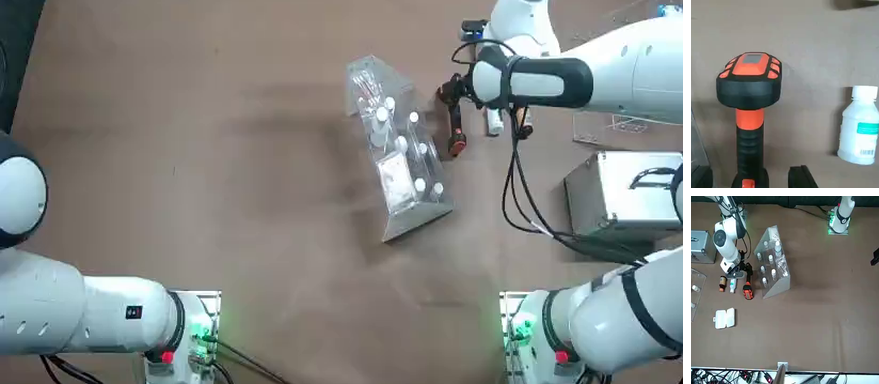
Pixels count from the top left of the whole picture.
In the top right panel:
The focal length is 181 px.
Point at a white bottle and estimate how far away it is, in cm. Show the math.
Pixel: (859, 131)
Opposite edges: (855, 162), (866, 86)
Span in the image = √((866 - 855)² + (162 - 86)²) = 77 px
Real span ≈ 9.8 cm
Depth = focal length · real span / span in the image = 181 · 9.8 / 77 = 23.0 cm
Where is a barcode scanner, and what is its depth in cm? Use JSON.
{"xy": [749, 116], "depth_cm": 19.1}
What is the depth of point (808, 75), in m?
0.26
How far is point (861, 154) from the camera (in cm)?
22.5
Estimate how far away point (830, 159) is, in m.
0.27
